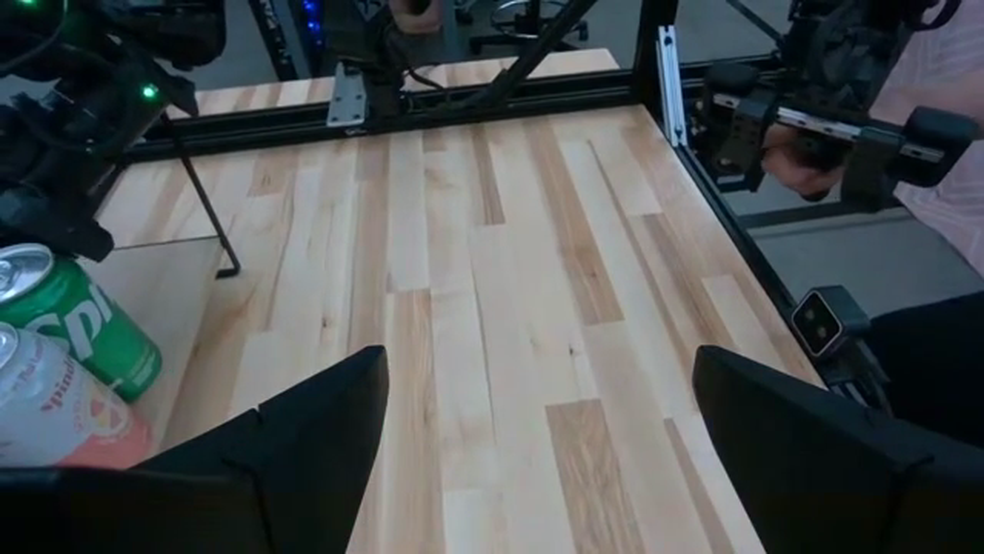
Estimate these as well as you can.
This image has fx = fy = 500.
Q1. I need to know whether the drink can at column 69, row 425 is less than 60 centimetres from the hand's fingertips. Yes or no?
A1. yes

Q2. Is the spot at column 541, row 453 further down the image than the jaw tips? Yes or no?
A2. yes

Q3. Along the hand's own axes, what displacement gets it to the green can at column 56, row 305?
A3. left 27.6 centimetres, down 6.0 centimetres, forward 17.6 centimetres

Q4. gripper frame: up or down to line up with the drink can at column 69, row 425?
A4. down

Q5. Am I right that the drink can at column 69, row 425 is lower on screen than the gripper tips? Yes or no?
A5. yes

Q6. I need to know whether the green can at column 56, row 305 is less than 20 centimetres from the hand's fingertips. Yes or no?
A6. no

